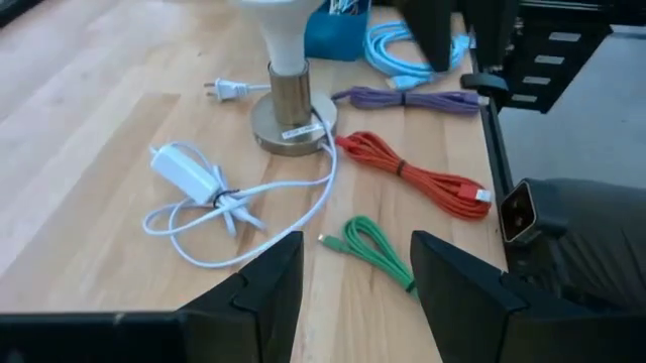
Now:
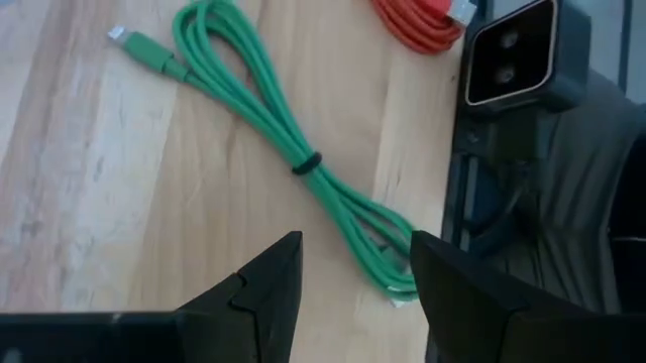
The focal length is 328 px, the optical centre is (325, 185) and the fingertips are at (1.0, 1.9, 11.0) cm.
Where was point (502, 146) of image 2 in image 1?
[538, 262]
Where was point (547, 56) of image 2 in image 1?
[532, 208]
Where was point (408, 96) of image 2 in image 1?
[468, 244]
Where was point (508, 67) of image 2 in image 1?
[519, 217]
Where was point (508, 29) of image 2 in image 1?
[514, 198]
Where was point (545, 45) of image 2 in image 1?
[529, 204]
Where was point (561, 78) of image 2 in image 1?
[544, 217]
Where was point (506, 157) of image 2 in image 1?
[542, 268]
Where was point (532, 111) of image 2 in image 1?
[543, 238]
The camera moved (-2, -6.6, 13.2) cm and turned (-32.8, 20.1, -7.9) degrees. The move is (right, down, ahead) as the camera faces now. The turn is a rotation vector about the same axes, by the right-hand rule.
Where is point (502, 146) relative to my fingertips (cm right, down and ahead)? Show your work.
Same point in image 1: (538, 262)
Lens distortion: small
With the camera's turn undone = (538, 262) rotated by (32.8, -20.1, 7.9) degrees = (402, 88)
Disparity in x = 402 - 502 = -100 px
Pixels from centre = 402 - 325 = 77 px
Depth = (focal length * move right - pixels from centre * move ahead) / disparity = (328 * (-2) - 77 * 13.2) / (-100) = (-656 - 1016.4) / (-100) = -1672.4 / (-100) = 16.7 cm
Right of the camera = (x - centre x) * depth / focal length = (502 - 325) * 16.7 / 328 = 9.0 cm
Down from the camera = (y - centre y) * depth / focal length = (146 - 185) * 16.7 / 328 = -2.0 cm
Offset = (right, down, depth) - fingertips = (9.0, -2.0, 16.7) - (1.0, 1.9, 11.0) = (8.0, -3.9, 5.7) cm
Would closing now pinch that exact spot? no
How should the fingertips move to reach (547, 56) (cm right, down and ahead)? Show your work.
Same point in image 1: (532, 208)
Lens distortion: small
With the camera's turn undone = (532, 208) rotated by (32.8, -20.1, 7.9) degrees = (415, 37)
Disparity in x = 415 - 547 = -132 px
Pixels from centre = 415 - 325 = 90 px
Depth = (focal length * move right - pixels from centre * move ahead) / disparity = (328 * (-2) - 90 * 13.2) / (-132) = (-656 - 1188) / (-132) = -1844 / (-132) = 14.0 cm
Right of the camera ~ 9.6 cm
Down from the camera ~ -5.6 cm
Offset = (right, down, depth) - fingertips = (9.6, -5.6, 14.0) - (1.0, 1.9, 11.0) = (8.6, -7.5, 3.0) cm
Would closing now pinch that exact spot? no
